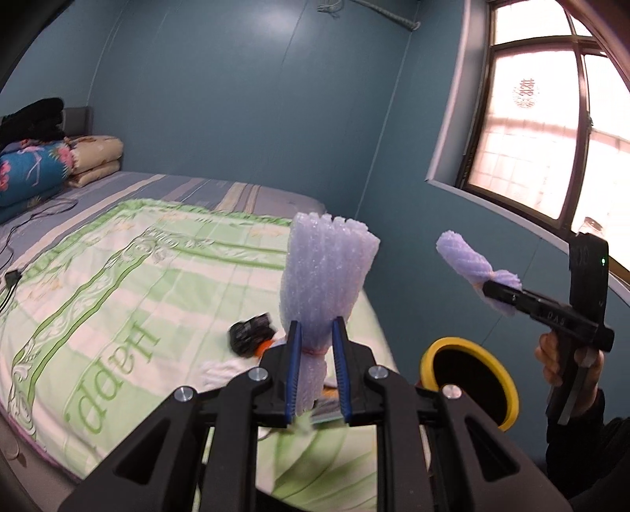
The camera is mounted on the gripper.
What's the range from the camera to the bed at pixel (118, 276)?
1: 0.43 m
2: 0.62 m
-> 1
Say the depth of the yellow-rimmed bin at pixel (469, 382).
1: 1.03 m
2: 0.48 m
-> 2
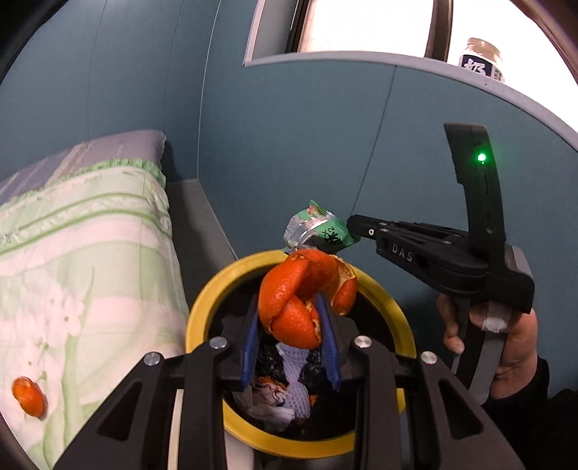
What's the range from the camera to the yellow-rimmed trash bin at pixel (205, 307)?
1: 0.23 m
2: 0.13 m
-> 1
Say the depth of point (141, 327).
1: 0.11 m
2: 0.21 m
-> 2
